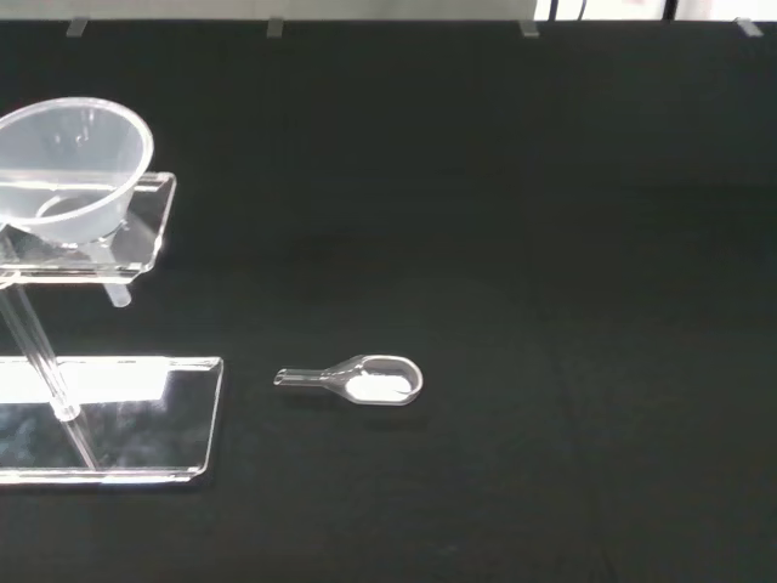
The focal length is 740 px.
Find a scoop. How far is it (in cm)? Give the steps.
Position in the image: (363, 380)
Edge pixels: (274, 380), (423, 380)
Size in pixels = 423 - 274 = 149 px
Actual size ≈ 10.9 cm
Distance = focal length * actual size / size in pixels = 740 * 10.9 / 149 = 54.1 cm
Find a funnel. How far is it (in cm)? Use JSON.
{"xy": [72, 164], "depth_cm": 38.2}
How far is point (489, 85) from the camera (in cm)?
83.5
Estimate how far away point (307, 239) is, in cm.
65.2
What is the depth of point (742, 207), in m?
0.705
